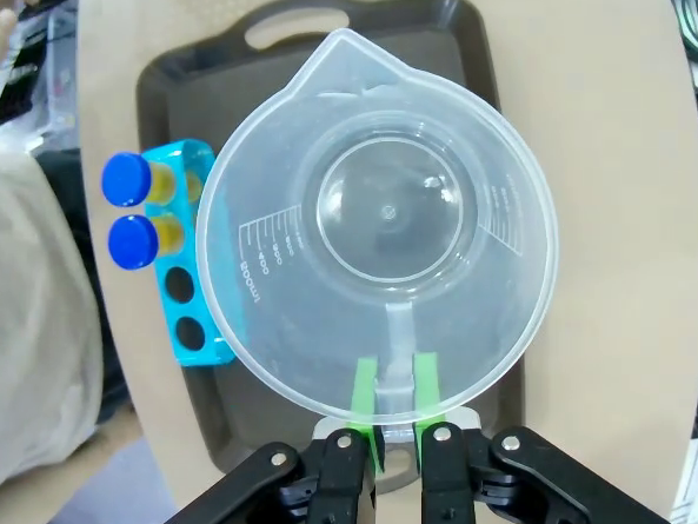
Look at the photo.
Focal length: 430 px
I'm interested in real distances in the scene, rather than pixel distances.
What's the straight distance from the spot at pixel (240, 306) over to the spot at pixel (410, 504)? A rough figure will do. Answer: 356 mm
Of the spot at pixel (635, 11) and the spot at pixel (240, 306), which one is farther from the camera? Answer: the spot at pixel (635, 11)
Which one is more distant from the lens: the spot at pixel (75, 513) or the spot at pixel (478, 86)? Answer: the spot at pixel (75, 513)
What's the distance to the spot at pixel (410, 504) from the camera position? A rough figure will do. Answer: 380 mm
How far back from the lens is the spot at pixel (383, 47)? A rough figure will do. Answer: 313 mm
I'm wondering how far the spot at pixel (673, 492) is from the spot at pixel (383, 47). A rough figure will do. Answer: 575 mm
